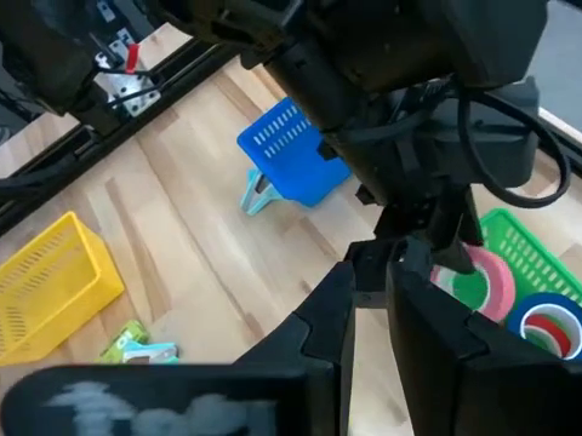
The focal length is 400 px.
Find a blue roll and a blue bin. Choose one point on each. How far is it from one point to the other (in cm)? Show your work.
Blue roll: at (546, 303), depth ≈ 29.8 cm
Blue bin: at (279, 141), depth ≈ 48.1 cm
Difference in the image plane ≈ 28.0 cm
Depth difference = 48.1 - 29.8 = 18.3 cm
Straight-line distance = √(difference in the image plane² + depth difference²) = √(28.0² + 18.3²) = 33.4 cm
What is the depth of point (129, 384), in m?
0.033
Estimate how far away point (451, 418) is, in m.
0.066
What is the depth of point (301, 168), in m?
0.478
